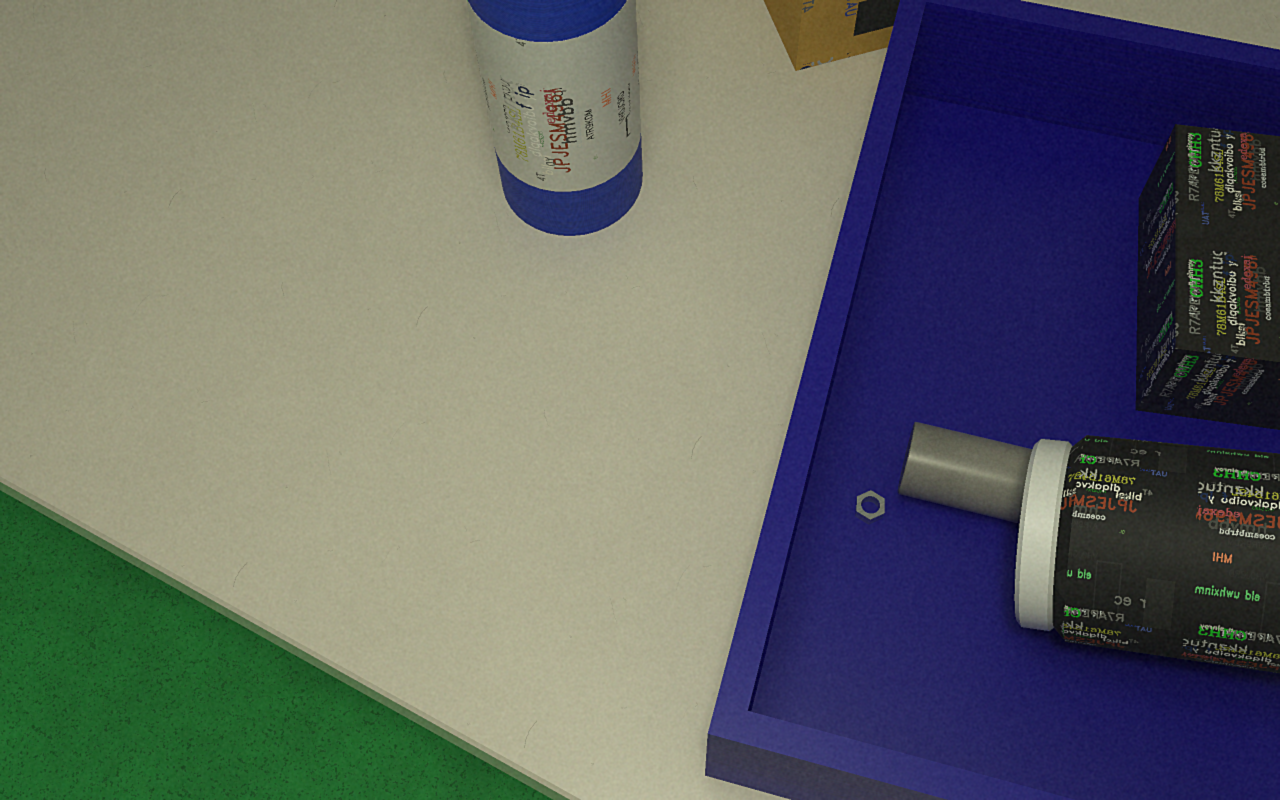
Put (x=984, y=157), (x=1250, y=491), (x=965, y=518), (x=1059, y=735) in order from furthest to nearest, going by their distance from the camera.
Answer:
(x=984, y=157) > (x=965, y=518) > (x=1059, y=735) > (x=1250, y=491)

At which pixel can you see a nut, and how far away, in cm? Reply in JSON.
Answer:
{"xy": [873, 499], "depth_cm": 66.2}

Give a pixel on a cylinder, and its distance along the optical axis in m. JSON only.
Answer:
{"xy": [965, 472], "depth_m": 0.636}

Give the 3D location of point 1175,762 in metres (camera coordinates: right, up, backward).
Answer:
(0.231, -0.156, -0.607)

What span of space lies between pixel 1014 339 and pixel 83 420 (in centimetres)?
46.5

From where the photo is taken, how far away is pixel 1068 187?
2.441 feet

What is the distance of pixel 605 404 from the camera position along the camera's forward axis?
696 millimetres

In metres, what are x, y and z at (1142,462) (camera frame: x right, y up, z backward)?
(0.198, -0.025, -0.557)

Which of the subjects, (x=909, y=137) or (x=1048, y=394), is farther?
(x=909, y=137)

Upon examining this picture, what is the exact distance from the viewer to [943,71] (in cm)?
75.1

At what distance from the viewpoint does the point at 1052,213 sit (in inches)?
29.01

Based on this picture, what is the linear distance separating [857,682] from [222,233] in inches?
15.85

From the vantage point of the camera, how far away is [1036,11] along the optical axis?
70.6cm

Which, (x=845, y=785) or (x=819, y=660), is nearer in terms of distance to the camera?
(x=845, y=785)

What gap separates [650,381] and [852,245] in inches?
4.88

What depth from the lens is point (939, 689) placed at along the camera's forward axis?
624 mm

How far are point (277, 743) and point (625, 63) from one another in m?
0.947

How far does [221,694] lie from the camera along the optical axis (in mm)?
1403

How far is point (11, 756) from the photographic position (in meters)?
1.380
